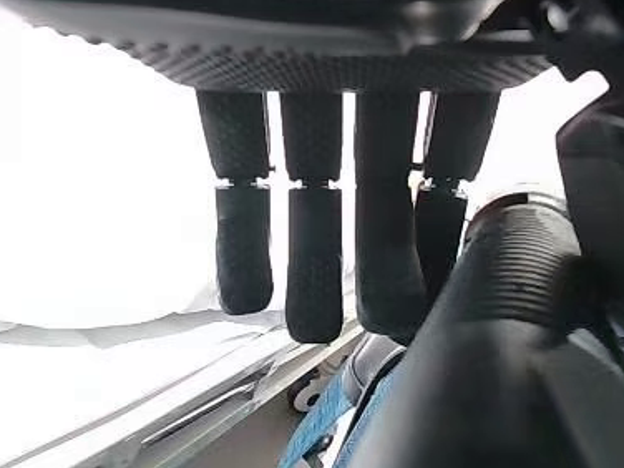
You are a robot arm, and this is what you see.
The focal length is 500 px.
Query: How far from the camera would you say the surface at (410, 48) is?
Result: 2.5 in
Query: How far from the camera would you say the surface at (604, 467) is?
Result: 2.1 in
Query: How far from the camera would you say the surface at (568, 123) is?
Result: 2.7 in
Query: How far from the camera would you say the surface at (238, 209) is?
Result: 4.9 in
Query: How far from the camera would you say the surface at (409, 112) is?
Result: 3.9 in
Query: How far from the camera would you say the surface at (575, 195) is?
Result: 2.8 in
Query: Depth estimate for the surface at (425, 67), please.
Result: 2.8 in
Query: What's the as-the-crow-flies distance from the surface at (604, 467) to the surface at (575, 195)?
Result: 1.5 in
